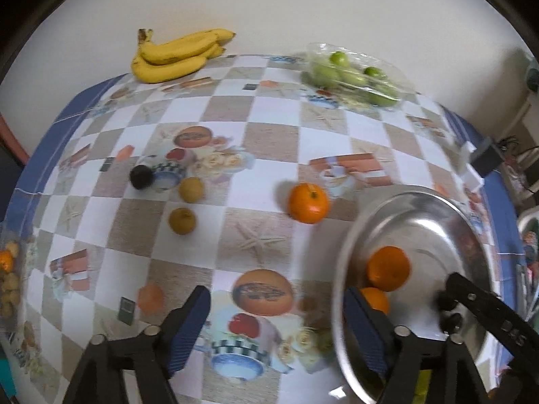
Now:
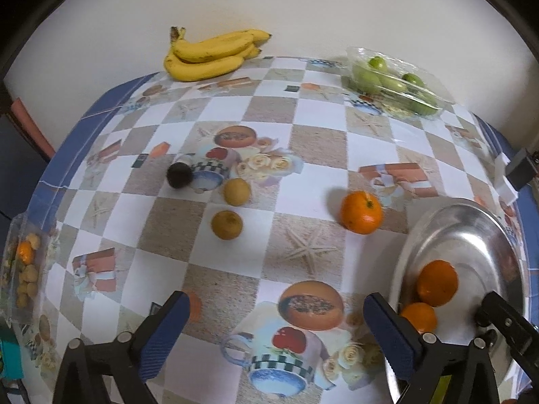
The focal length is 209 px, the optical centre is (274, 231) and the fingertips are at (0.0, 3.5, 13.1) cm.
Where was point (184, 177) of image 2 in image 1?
[146, 178]
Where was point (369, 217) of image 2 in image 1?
[313, 208]
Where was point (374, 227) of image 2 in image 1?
[319, 217]
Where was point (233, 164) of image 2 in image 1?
[190, 164]
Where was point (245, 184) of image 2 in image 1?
[199, 182]
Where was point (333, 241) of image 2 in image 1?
[282, 231]
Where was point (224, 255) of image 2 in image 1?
[181, 249]
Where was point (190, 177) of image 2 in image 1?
[151, 178]
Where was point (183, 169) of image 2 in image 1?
[144, 171]
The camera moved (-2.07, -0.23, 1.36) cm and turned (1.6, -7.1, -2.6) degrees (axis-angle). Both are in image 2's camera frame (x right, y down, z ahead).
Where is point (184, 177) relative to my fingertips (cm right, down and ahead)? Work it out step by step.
Same point in image 1: (146, 178)
Lens distortion: too large to triangulate
Estimated depth ≈ 19.3 cm
Right of the camera ≈ -9.1 cm
Down from the camera ≈ -5.5 cm
Offset = (right, down, depth) - fingertips = (-9.1, -5.5, 19.3) - (0.0, 3.5, 13.1) = (-9.1, -9.0, 6.2) cm
Is that point where the fingertips would close? no
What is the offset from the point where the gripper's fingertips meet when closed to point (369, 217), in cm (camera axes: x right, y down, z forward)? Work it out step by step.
Same point in image 1: (313, 208)
Lens distortion: too large to triangulate
Estimated depth ≈ 15.4 cm
Right of the camera ≈ 7.5 cm
Down from the camera ≈ -1.1 cm
Offset = (right, down, depth) - fingertips = (7.5, -1.1, 15.4) - (0.0, 3.5, 13.1) = (7.5, -4.6, 2.3) cm
Is that point where the fingertips would close? no
